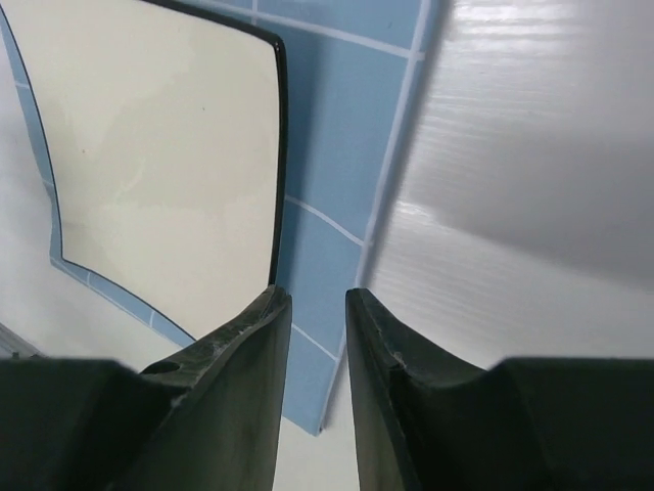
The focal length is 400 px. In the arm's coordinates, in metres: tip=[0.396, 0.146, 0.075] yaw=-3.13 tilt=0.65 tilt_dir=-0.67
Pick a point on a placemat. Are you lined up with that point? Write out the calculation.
Placemat: at (337, 133)
Where the gripper would land if lowered straight down: (378, 235)
Error right in the picture ≈ -0.022 m
Error up in the picture ≈ 0.046 m
Picture right, in the arm's axes = (cos(yaw), sin(yaw)) = (cos(-3.13), sin(-3.13)) = (-1.000, -0.012)
Picture up, in the arm's axes = (-sin(yaw), cos(yaw)) = (0.012, -1.000)
Move = error right * picture right + error up * picture up = -0.022 * (-1.000, -0.012) + 0.046 * (0.012, -1.000) = (0.023, -0.046) m
Goal = tip + move = (0.396, 0.146) + (0.023, -0.046) = (0.419, 0.100) m
Length of the move = sqrt(0.023^2 + (-0.046)^2) = 0.051 m
Lined up (within 0.02 m)? 0.051 >= 0.02, so no
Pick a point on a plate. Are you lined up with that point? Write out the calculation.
Plate: at (164, 153)
Where the gripper would land if lowered straight down: (378, 235)
Error right in the picture ≈ -0.134 m
Error up in the picture ≈ 0.024 m
Picture right, in the arm's axes = (cos(yaw), sin(yaw)) = (cos(-3.13), sin(-3.13)) = (-1.000, -0.012)
Picture up, in the arm's axes = (-sin(yaw), cos(yaw)) = (0.012, -1.000)
Move = error right * picture right + error up * picture up = -0.134 * (-1.000, -0.012) + 0.024 * (0.012, -1.000) = (0.134, -0.022) m
Goal = tip + move = (0.396, 0.146) + (0.134, -0.022) = (0.530, 0.124) m
Length of the move = sqrt(0.134^2 + (-0.022)^2) = 0.136 m
Lined up (within 0.02 m)? 0.136 >= 0.02, so no
